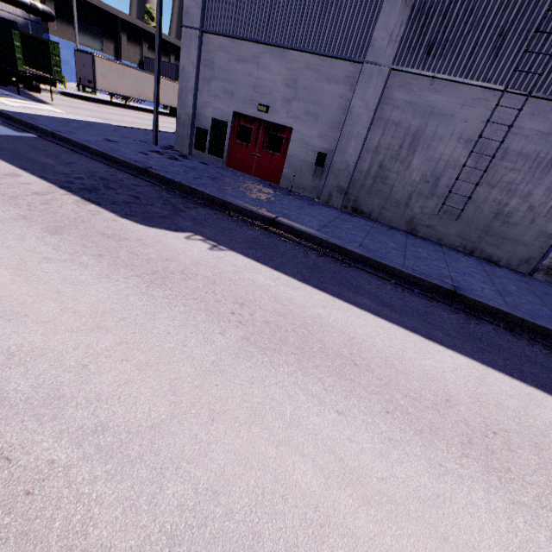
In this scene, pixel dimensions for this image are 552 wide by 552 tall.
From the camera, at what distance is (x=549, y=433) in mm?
3705

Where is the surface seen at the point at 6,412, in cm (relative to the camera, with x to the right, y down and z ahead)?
(-229, 116, 235)

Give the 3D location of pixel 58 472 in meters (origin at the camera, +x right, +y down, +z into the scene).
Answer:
(-1.65, 1.49, 2.09)

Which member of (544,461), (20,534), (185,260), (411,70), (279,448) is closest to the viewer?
(20,534)

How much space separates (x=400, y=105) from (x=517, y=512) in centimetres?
1096

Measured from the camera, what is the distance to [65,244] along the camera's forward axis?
4.74m

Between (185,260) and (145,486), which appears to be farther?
(185,260)

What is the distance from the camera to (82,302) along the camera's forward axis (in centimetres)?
367

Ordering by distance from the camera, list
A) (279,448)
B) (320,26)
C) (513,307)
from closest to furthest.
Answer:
(279,448) < (513,307) < (320,26)

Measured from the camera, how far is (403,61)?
9195 mm

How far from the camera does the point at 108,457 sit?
2252mm

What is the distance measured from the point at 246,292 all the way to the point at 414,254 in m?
5.99

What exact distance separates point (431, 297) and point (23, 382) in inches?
285

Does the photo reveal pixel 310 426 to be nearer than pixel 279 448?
No

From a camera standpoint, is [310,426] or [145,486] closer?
[145,486]

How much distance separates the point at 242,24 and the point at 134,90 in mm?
25129

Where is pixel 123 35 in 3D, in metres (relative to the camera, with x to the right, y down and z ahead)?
(-22.89, -36.12, 41.50)

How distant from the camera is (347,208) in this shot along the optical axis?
456 inches

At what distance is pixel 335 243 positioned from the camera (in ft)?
24.6

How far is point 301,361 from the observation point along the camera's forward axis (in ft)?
12.2

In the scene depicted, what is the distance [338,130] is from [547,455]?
10.8 m

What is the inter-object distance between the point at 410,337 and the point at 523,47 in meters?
9.53

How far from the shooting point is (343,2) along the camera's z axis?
9320 mm
